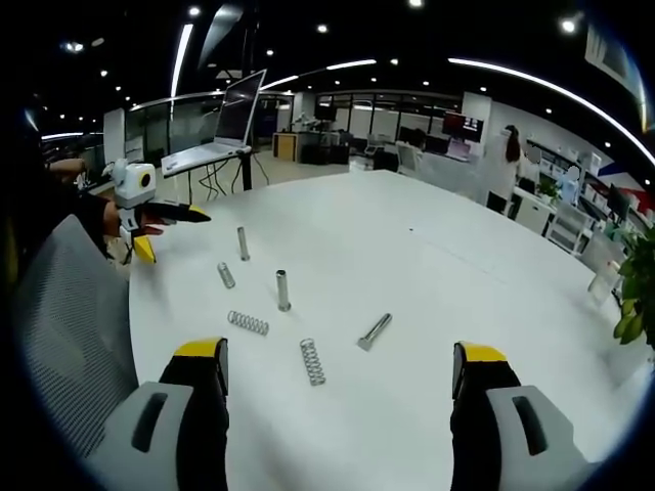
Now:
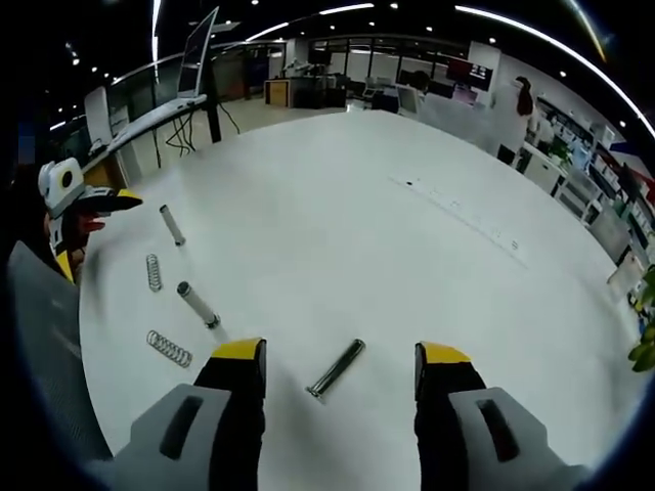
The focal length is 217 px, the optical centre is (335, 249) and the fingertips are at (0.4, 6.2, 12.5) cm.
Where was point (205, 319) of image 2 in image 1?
[280, 304]
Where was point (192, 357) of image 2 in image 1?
[269, 328]
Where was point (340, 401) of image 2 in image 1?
[380, 348]
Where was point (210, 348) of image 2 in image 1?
[283, 323]
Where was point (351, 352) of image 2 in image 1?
[384, 320]
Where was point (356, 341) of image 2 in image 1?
[387, 314]
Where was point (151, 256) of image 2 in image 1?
[222, 264]
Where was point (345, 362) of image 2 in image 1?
[382, 325]
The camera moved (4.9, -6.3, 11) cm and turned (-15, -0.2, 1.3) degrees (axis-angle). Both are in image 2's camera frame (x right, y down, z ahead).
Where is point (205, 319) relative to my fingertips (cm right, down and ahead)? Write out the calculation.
Same point in image 1: (280, 304)
Lens distortion: too large to triangulate
Estimated depth: about 15.6 cm
Right of the camera: about -11.3 cm
Down from the camera: about 6.1 cm
From the fingertips = (right, down, depth) - fingertips = (-11.3, 6.1, 15.6) - (0.4, 6.2, 12.5) = (-11.7, -0.1, 3.1) cm
Is that point where the fingertips would close? no
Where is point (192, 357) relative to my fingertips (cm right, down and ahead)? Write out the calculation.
Same point in image 1: (269, 328)
Lens distortion: too large to triangulate
Estimated depth: about 14.2 cm
Right of the camera: about -12.5 cm
Down from the camera: about 9.5 cm
From the fingertips = (right, down, depth) - fingertips = (-12.5, 9.5, 14.2) - (0.4, 6.2, 12.5) = (-12.9, 3.3, 1.7) cm
Is that point where the fingertips would close? no
